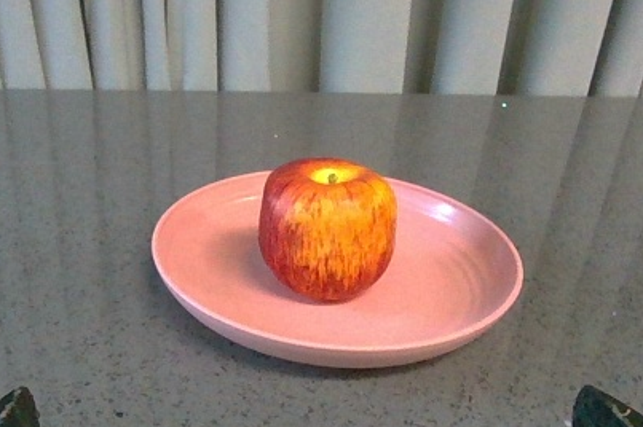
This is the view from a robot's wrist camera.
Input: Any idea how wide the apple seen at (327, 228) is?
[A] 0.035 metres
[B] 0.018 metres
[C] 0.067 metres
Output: C
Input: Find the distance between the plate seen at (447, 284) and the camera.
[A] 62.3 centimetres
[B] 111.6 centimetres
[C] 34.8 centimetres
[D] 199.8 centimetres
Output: C
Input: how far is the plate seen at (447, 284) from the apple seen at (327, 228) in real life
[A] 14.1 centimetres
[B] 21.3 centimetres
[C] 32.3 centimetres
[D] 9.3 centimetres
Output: D
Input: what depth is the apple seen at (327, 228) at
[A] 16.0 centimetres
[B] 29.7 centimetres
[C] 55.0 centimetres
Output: B
